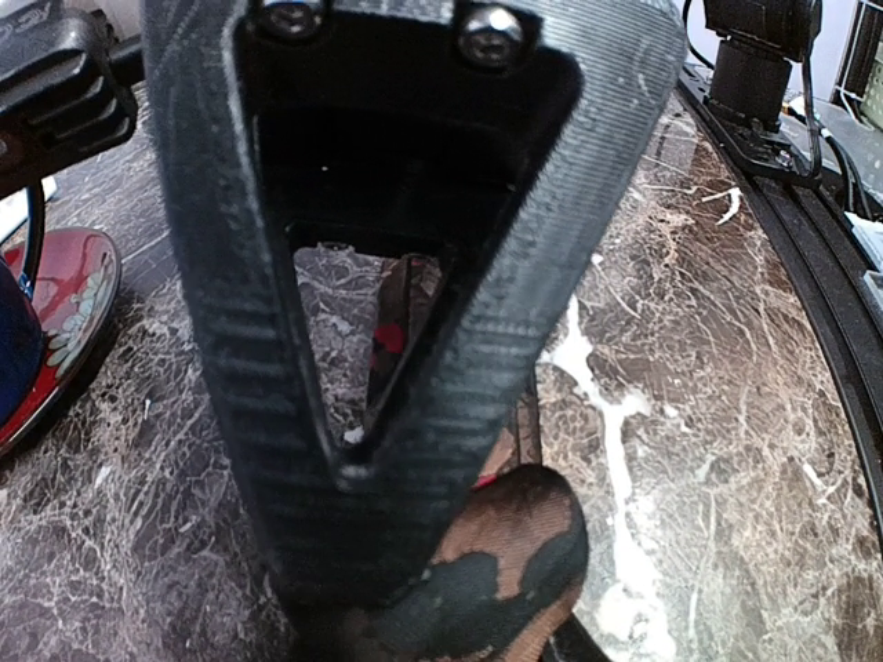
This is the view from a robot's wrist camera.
Question: The gripper should point straight at the red floral saucer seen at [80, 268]. How far must it move in each in-plane direction?
Answer: Translate 173 mm to the left and 40 mm up.

Question: Along the approach direction, how far must the gripper still advance to reach the red floral saucer?
Answer: The red floral saucer is 119 mm ahead.

